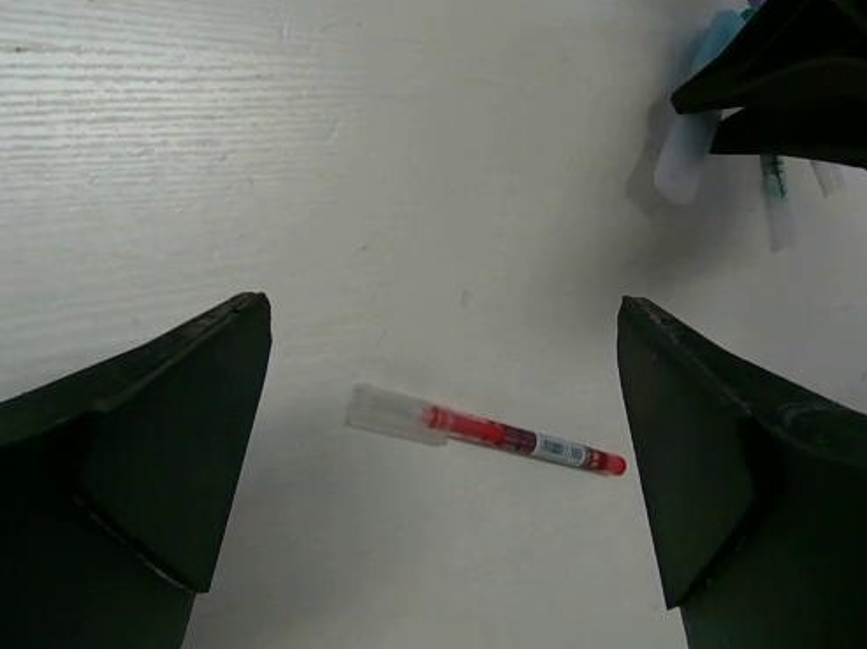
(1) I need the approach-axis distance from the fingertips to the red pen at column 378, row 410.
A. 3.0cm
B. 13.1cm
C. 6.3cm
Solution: A. 3.0cm
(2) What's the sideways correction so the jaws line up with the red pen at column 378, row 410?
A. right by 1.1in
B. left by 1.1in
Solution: B. left by 1.1in
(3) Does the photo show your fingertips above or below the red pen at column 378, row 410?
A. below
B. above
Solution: B. above
